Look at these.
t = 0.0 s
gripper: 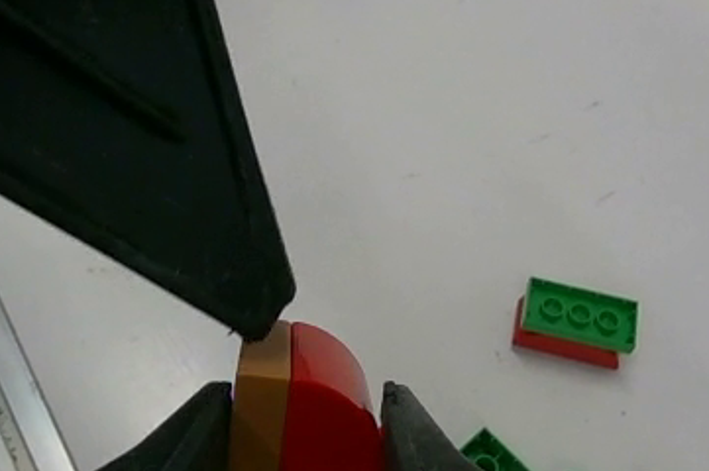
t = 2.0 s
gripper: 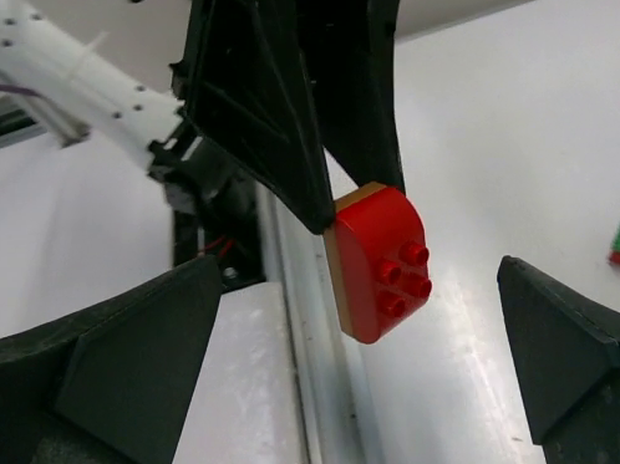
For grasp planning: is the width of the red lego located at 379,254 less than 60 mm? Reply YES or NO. YES
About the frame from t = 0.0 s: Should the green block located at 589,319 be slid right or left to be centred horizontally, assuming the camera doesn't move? left
